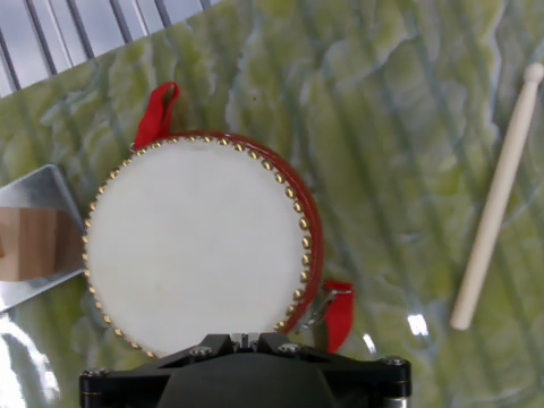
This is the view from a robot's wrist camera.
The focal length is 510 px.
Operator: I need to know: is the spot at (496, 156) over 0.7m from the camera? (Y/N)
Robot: N.
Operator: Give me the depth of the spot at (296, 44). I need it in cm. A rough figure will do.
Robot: 46cm.
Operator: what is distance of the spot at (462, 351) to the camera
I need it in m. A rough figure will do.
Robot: 0.45m.
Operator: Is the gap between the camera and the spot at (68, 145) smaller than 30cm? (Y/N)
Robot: N.
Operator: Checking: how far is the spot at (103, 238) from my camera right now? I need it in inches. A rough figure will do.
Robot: 14in.
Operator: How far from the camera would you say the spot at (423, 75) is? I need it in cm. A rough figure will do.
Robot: 45cm.
